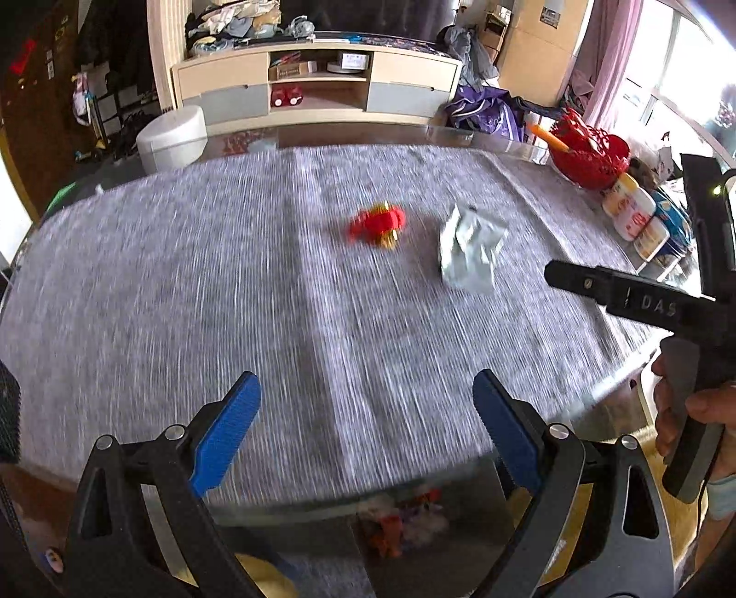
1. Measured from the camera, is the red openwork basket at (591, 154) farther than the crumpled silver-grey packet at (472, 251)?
Yes
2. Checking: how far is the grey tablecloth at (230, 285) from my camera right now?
216 mm
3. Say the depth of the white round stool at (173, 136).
757 mm
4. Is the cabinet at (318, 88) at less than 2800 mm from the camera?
Yes
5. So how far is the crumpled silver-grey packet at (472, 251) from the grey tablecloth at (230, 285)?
225 mm
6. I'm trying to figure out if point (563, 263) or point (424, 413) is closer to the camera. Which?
Point (563, 263)
